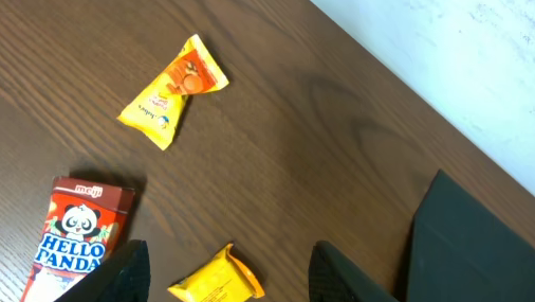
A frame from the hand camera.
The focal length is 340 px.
[INFO] jaw tips to the yellow packet near (192, 76) forward along the tool axis: 11.6 inches.
[INFO] the red snack packet near (89, 209) ahead of fingertips along the gripper's pointing direction: 7.1 inches.
[INFO] lateral correction for the yellow packet near (192, 76): Left.
[INFO] the red snack packet near (89, 209) left or right of hand: Left.
